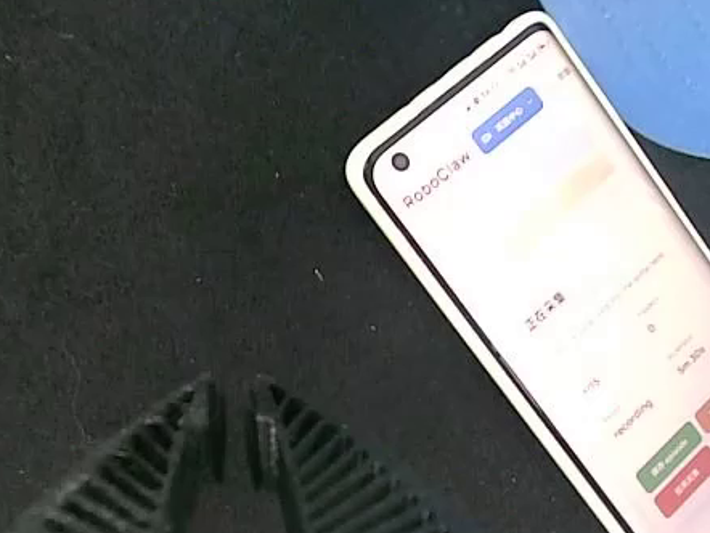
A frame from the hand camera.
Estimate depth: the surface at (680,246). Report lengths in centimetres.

Approximately 22.3 cm

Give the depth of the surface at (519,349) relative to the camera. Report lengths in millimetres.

Approximately 205 mm

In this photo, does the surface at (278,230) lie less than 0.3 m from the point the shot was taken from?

Yes

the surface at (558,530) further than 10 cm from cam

Yes

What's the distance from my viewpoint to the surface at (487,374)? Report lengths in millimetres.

Approximately 204 mm

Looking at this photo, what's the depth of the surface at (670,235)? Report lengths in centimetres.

Approximately 22.3 cm

